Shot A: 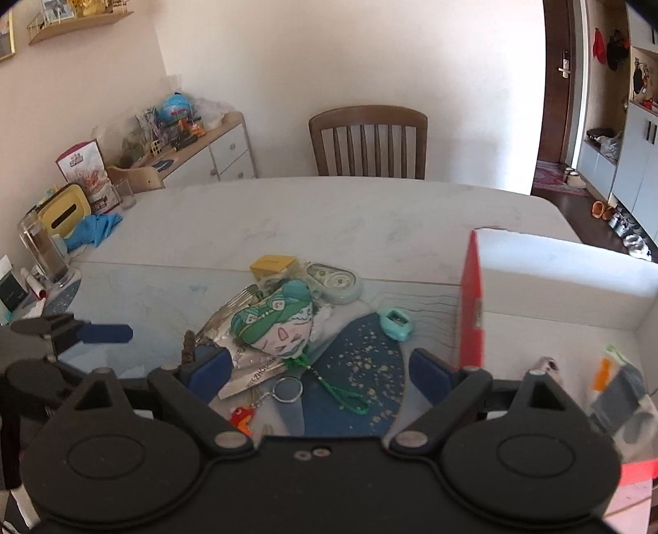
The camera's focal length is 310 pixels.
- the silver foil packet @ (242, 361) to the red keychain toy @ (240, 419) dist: 2.2 inches
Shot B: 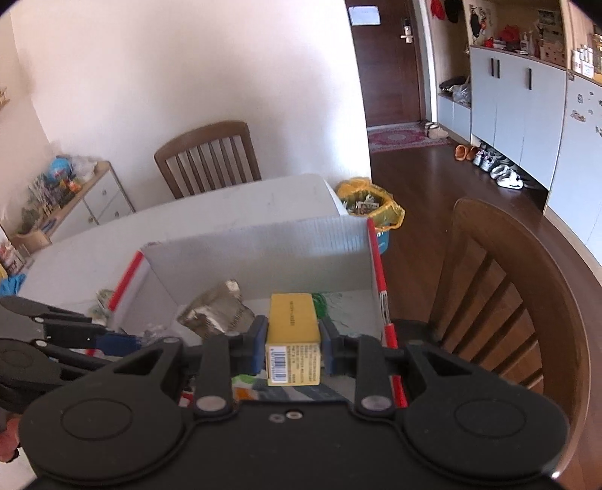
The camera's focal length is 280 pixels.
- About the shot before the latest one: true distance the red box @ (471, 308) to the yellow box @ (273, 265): 9.0 inches
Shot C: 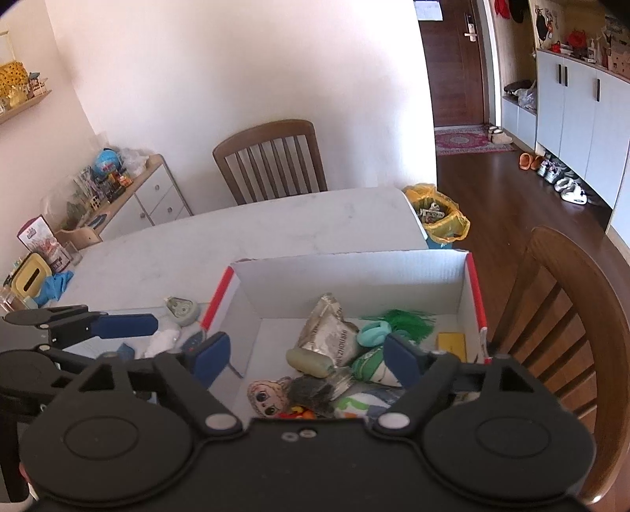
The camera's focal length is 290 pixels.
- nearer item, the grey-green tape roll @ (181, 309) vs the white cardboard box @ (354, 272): The white cardboard box
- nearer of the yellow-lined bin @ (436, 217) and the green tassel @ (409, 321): The green tassel
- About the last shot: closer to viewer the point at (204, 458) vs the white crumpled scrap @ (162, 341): The point at (204, 458)
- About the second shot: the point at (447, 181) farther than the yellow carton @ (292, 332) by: 64.6 inches
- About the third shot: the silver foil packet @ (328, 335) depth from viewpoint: 12.6 inches
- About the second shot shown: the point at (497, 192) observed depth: 61.6 inches
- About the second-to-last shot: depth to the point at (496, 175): 63.1 inches
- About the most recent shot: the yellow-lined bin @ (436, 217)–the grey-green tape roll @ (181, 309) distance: 45.0 inches
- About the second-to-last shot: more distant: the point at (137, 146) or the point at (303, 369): The point at (137, 146)
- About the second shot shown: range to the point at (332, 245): 11.3 inches
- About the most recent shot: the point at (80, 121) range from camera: 39.8 inches
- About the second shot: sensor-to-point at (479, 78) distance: 57.2 inches
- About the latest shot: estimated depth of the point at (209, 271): 21.0 inches
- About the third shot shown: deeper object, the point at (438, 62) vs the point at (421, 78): The point at (438, 62)
